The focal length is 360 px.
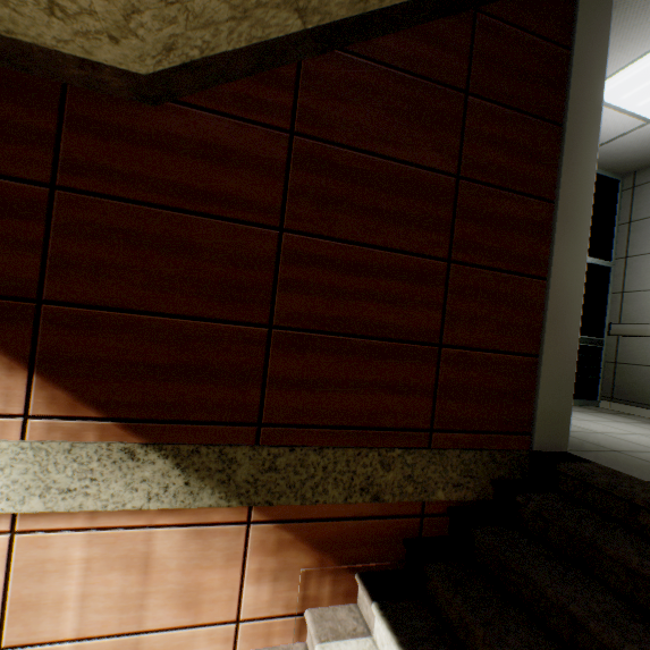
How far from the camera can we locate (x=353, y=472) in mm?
1952

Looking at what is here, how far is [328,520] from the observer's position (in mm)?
1945

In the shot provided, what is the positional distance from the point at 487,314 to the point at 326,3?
1765 millimetres

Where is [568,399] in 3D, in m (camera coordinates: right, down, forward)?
(1.60, 0.49, 2.37)

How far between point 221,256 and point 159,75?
770mm

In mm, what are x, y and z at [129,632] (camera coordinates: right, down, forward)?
(-912, 1441, 1678)

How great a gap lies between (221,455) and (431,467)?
3.88 feet

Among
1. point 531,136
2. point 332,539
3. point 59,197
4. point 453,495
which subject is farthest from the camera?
point 531,136

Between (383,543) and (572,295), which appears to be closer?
(383,543)

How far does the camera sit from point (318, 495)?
1.90m

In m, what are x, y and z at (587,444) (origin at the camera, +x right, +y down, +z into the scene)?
(1.93, 0.88, 2.65)

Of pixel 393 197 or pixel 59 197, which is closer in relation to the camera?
pixel 59 197

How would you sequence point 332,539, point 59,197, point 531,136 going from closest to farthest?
point 59,197 < point 332,539 < point 531,136

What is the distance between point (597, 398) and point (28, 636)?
6259 millimetres

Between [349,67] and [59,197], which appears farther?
[349,67]

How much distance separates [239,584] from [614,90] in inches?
205

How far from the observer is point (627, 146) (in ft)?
14.7

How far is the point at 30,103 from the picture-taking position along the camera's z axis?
1.57 m

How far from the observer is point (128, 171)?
66.0 inches

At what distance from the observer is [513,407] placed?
7.48 feet

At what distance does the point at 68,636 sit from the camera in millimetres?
1610

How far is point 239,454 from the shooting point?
1.79m

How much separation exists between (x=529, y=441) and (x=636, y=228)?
4416mm
